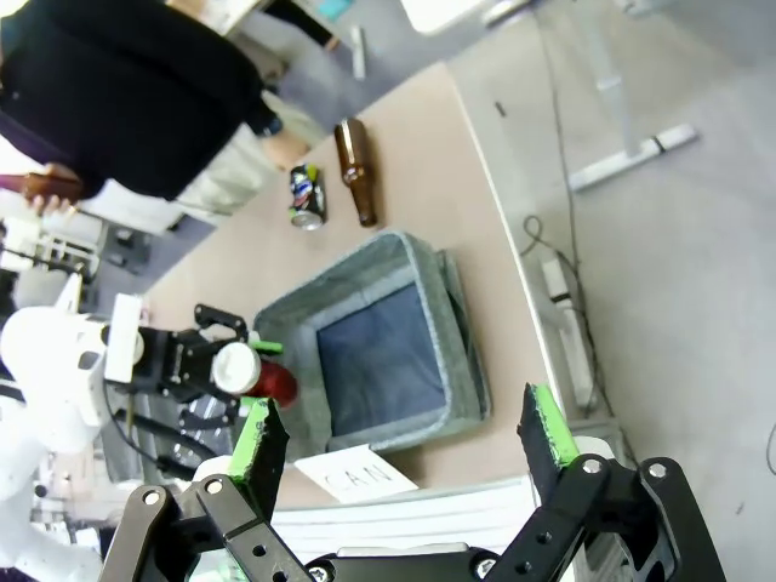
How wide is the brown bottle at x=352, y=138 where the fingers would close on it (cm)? Approximately 4.9 cm
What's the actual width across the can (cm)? Approximately 5.0 cm
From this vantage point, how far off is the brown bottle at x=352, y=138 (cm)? Approximately 65.2 cm
